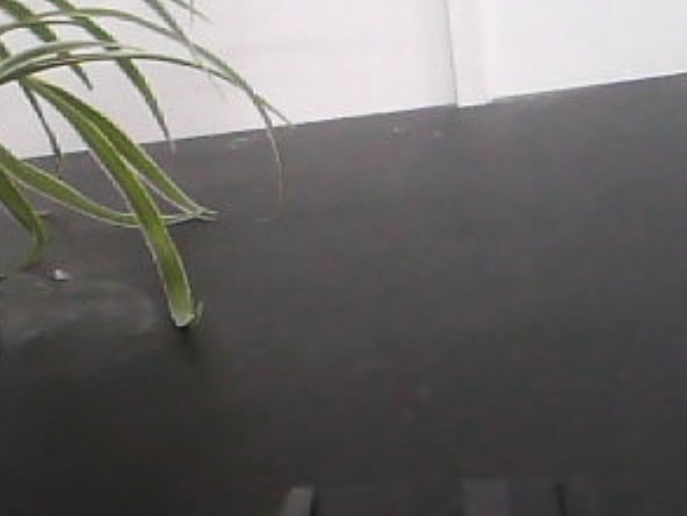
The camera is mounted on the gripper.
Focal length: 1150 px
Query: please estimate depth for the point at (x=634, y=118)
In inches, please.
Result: 33.8 inches
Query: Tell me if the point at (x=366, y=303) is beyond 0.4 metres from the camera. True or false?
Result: True
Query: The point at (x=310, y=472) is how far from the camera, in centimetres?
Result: 46.2 centimetres
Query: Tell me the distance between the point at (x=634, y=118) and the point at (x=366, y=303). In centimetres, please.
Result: 34.9 centimetres
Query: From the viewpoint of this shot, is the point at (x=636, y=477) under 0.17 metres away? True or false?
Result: False
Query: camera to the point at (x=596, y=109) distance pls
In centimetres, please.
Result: 89.1 centimetres
